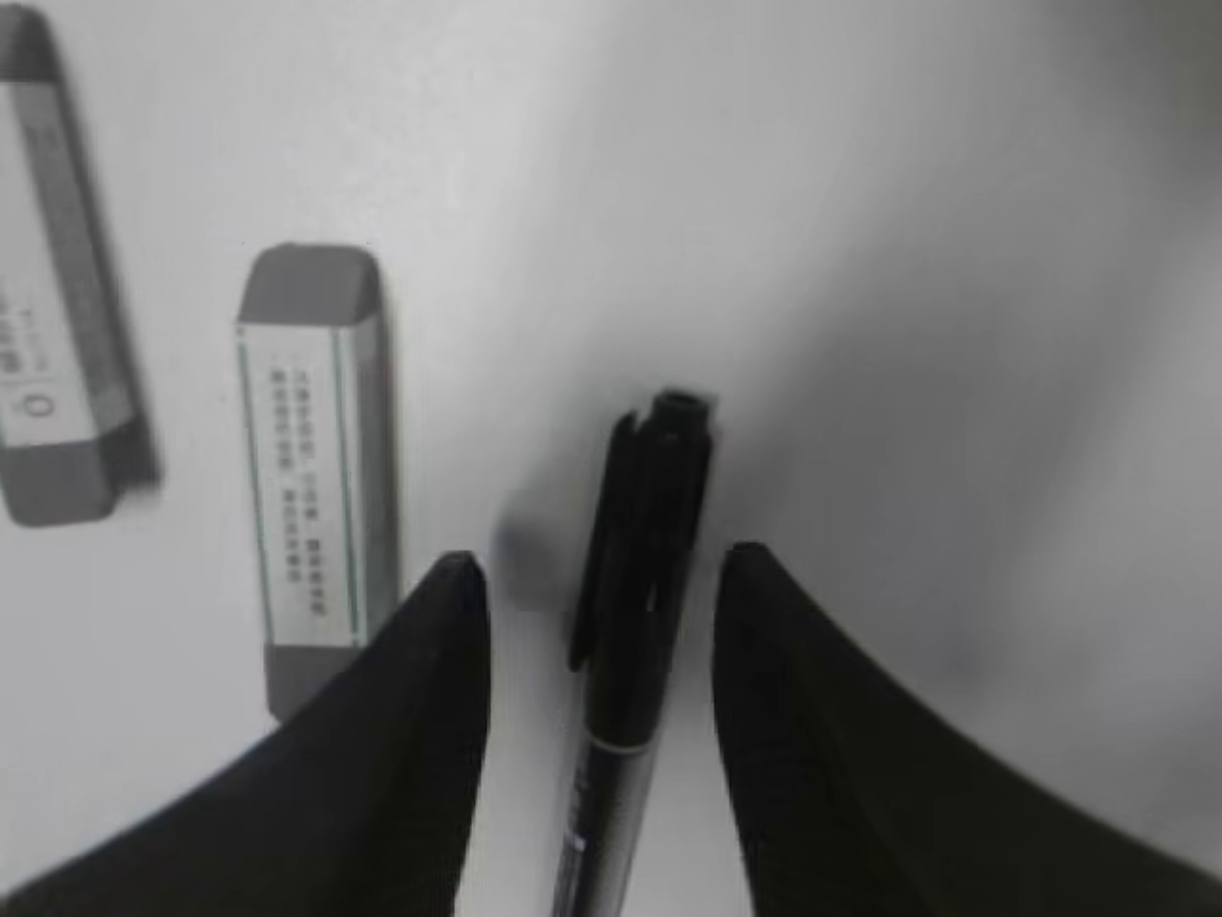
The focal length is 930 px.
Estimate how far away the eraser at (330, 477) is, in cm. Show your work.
Physical size ≈ 1.9 cm
Opposite edges: (252, 485), (396, 472)
Size in the image = √((396 - 252)² + (485 - 472)²) = 145 px
Depth = focal length × physical size / size in the image = 930 × 1.9 / 145 = 12.2 cm
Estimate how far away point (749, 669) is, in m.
0.100
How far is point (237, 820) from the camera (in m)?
0.066
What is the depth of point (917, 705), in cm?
8.4
